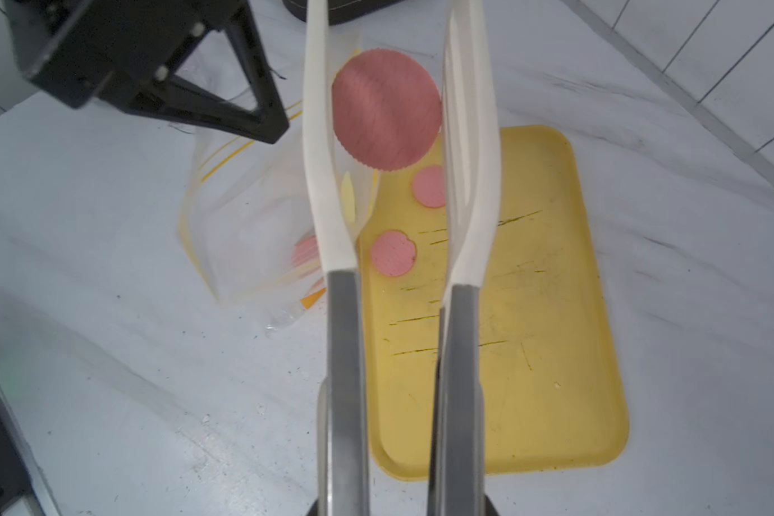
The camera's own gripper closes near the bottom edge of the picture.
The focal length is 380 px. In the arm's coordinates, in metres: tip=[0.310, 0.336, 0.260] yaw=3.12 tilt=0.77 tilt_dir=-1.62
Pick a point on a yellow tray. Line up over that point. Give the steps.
Yellow tray: at (557, 422)
Where the gripper would land: (403, 515)
Offset right in the image ≈ 0.139 m
Offset up in the image ≈ 0.026 m
Image right, in the arm's axes = (cos(yaw), sin(yaw)) = (cos(3.12), sin(3.12)) = (-1.000, 0.022)
Image up, in the arm's axes = (-sin(yaw), cos(yaw)) = (-0.022, -1.000)
Move = offset right × image right + offset up × image up = 0.139 × (-1.000, 0.022) + 0.026 × (-0.022, -1.000) = (-0.140, -0.023) m
Goal = tip + move = (0.310, 0.336) + (-0.140, -0.023) = (0.170, 0.313) m
Length of the move = √((-0.140)² + (-0.023)²) = 0.142 m
Lined up to begin with (within 0.02 m)? 0.142 ≥ 0.02, so no
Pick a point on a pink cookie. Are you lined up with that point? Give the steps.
Pink cookie: at (392, 247)
Where the gripper would land: (403, 515)
Offset right in the image ≈ -0.006 m
Offset up in the image ≈ 0.176 m
Image right, in the arm's axes = (cos(yaw), sin(yaw)) = (cos(3.12), sin(3.12)) = (-1.000, 0.022)
Image up, in the arm's axes = (-sin(yaw), cos(yaw)) = (-0.022, -1.000)
Move = offset right × image right + offset up × image up = -0.006 × (-1.000, 0.022) + 0.176 × (-0.022, -1.000) = (0.002, -0.176) m
Goal = tip + move = (0.310, 0.336) + (0.002, -0.176) = (0.312, 0.160) m
Length of the move = √(0.002² + (-0.176)²) = 0.176 m
Lined up (within 0.02 m)? 0.176 ≥ 0.02, so no
